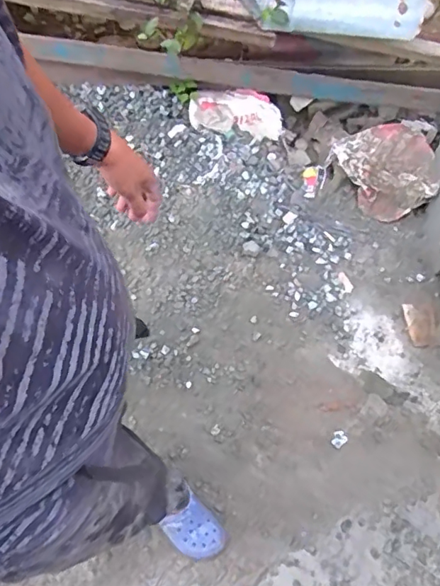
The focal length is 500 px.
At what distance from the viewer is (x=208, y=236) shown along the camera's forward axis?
5.131ft

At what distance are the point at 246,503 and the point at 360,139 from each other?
1.148 m

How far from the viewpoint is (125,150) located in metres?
0.675

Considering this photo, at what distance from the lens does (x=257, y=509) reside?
1.318 meters

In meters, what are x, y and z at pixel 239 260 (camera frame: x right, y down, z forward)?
(0.061, -0.100, 1.550)

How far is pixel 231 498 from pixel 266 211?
833mm

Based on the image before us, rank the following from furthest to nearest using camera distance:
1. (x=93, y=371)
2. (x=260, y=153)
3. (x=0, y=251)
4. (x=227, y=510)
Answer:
1. (x=260, y=153)
2. (x=227, y=510)
3. (x=93, y=371)
4. (x=0, y=251)

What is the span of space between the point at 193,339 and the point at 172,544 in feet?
1.741

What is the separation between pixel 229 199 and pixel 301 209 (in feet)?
0.749

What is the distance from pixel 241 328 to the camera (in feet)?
4.860

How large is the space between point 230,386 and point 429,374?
57.4 cm

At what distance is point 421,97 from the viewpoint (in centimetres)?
162.2

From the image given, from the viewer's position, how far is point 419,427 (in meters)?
1.409

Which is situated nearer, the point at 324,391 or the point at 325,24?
the point at 325,24

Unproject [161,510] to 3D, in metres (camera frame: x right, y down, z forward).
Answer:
(-0.094, 0.353, 0.827)

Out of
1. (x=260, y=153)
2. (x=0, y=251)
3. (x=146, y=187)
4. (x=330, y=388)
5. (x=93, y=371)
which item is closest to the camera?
(x=0, y=251)

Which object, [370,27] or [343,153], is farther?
[343,153]

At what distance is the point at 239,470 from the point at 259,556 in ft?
0.678

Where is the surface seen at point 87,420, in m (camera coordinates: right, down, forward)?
(-0.100, 0.096, 0.384)

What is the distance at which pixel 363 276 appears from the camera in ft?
5.147

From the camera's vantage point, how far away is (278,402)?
1420 millimetres

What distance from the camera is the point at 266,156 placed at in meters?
1.628
